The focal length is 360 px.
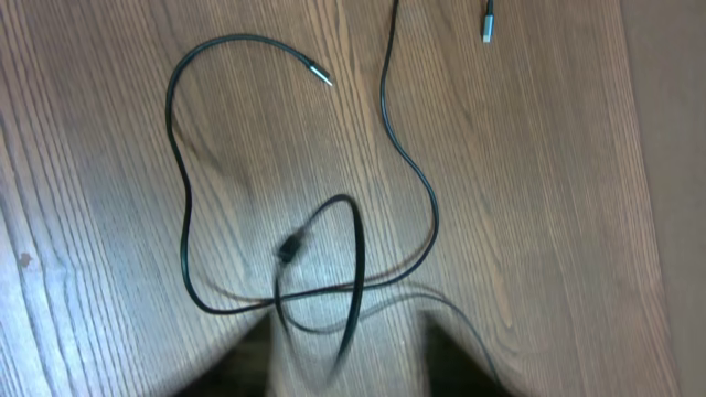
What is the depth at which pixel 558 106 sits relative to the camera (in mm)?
453

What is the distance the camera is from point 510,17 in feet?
1.404

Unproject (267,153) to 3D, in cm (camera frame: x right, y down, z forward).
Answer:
(-8.8, -4.6, 36.3)

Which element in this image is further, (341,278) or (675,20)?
(675,20)

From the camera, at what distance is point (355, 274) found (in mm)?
394

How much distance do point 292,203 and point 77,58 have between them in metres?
0.231

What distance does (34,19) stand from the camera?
0.308m

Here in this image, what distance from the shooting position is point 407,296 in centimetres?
41.1

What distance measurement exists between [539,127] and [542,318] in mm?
245

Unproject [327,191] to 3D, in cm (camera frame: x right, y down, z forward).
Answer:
(-2.9, -0.8, 38.1)

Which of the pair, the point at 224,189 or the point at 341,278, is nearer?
the point at 224,189

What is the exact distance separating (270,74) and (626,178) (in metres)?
0.484

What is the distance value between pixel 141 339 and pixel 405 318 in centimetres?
27.3

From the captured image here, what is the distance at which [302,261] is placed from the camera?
0.378 meters

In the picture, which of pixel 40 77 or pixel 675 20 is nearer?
pixel 40 77

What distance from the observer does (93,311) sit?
0.331 meters

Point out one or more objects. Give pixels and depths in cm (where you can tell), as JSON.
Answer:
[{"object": "dark plug", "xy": [288, 247], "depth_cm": 37.4}, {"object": "larger cable", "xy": [188, 196]}, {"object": "separate plug", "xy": [487, 22], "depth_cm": 41.5}]

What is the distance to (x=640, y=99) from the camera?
0.478m
